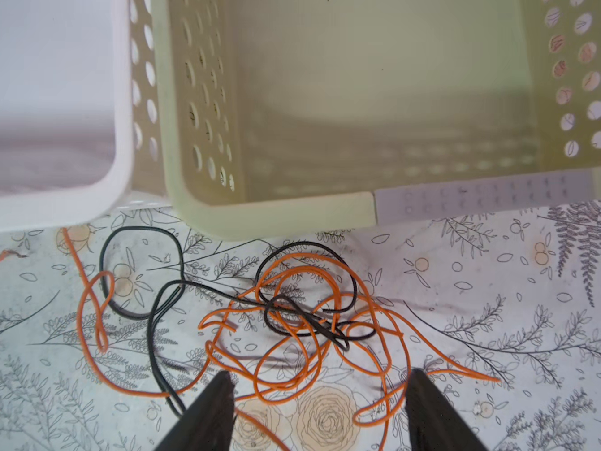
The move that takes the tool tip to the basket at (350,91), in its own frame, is 0.021 m right, 0.069 m up and 0.136 m forward.
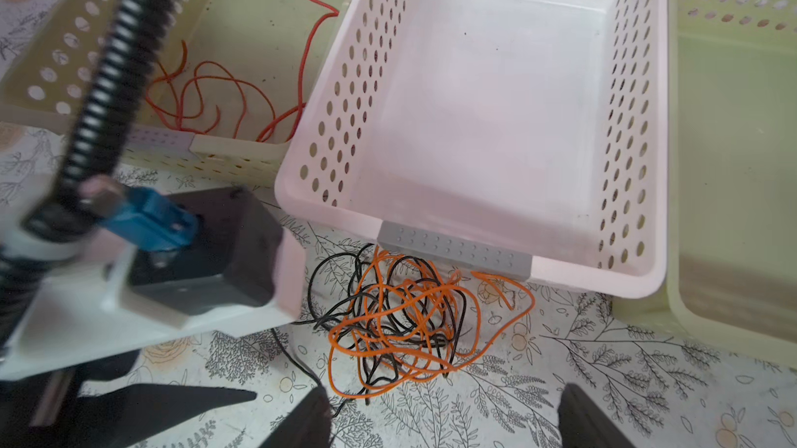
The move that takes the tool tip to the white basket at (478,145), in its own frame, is 0.032 m right, 0.013 m up and 0.215 m forward.
